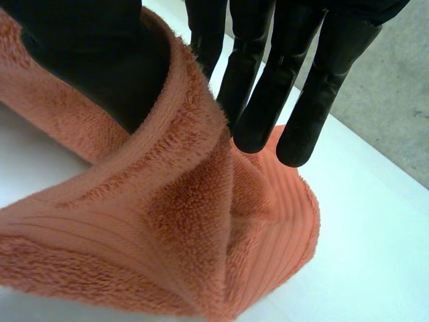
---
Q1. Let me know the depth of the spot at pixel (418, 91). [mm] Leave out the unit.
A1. 527

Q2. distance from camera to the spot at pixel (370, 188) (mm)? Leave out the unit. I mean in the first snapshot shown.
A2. 458

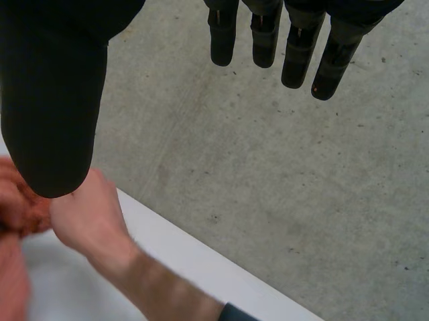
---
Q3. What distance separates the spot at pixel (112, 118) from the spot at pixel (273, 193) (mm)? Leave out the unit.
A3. 487

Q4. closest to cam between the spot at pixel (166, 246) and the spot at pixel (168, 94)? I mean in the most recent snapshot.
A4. spot at pixel (166, 246)

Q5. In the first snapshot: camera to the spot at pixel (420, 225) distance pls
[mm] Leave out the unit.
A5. 440

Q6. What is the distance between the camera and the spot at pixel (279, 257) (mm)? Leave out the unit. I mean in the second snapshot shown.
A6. 655

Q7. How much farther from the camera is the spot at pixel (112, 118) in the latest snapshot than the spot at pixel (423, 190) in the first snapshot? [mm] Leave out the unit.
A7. 197

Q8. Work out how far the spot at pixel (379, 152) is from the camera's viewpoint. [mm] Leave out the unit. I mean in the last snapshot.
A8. 594

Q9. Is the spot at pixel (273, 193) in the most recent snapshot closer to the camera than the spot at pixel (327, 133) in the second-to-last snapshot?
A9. No.

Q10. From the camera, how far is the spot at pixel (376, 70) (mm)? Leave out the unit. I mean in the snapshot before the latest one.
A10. 551

